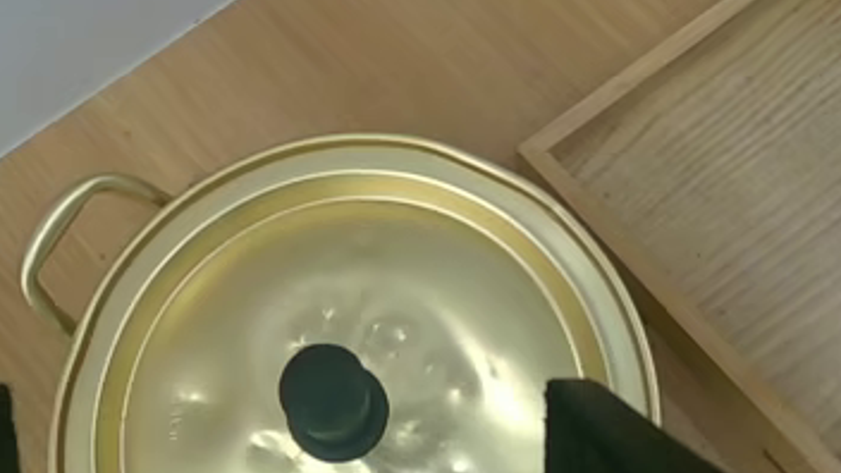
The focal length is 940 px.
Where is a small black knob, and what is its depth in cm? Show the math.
Position in the image: (330, 395)
Edge pixels: (296, 439), (364, 371)
Size in the image = √((364 − 296)² + (439 − 371)²) = 96 px
Actual size ≈ 2.4 cm
Depth = focal length × actual size / size in the image = 940 × 2.4 / 96 = 23.5 cm
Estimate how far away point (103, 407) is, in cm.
27.1
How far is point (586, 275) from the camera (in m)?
0.264
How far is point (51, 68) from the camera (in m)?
0.385
